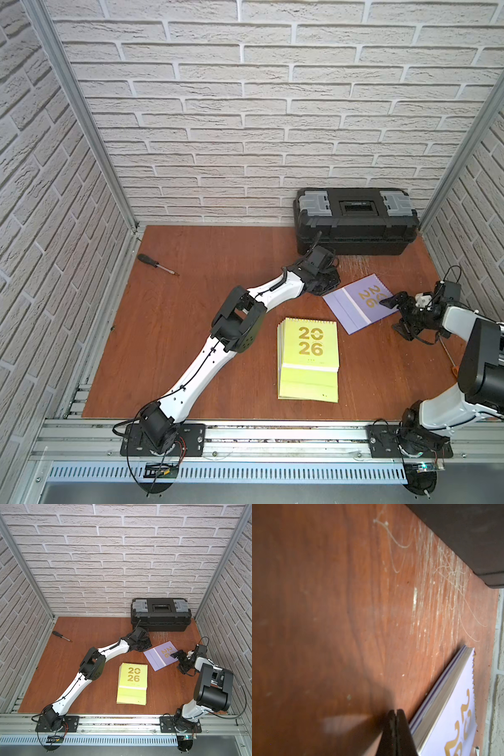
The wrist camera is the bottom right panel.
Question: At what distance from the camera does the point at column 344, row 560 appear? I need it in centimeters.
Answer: 6.9 cm

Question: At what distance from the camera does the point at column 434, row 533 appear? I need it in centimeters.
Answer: 11.1 cm

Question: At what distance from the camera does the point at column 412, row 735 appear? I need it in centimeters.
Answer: 10.2 cm

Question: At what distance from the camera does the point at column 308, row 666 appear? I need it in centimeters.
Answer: 6.4 cm

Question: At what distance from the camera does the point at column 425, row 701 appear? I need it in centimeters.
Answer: 11.9 cm

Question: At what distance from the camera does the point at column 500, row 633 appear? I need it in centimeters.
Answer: 33.6 cm

